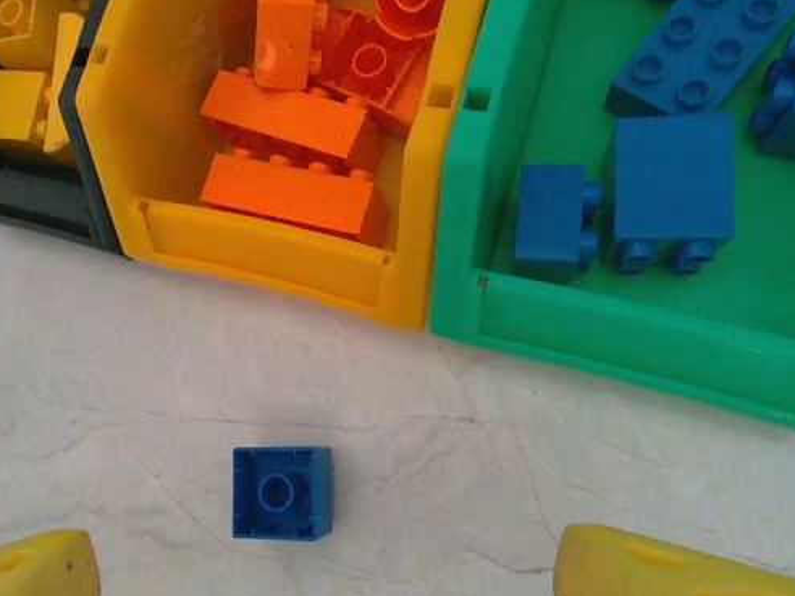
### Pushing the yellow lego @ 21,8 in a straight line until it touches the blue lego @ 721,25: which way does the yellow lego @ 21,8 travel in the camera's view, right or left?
right

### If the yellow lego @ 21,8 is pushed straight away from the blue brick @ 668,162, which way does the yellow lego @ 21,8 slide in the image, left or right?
left

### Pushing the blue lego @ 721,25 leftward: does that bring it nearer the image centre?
yes

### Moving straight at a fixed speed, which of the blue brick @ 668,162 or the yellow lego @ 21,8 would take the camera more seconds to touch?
the yellow lego

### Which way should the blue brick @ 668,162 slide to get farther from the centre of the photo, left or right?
right

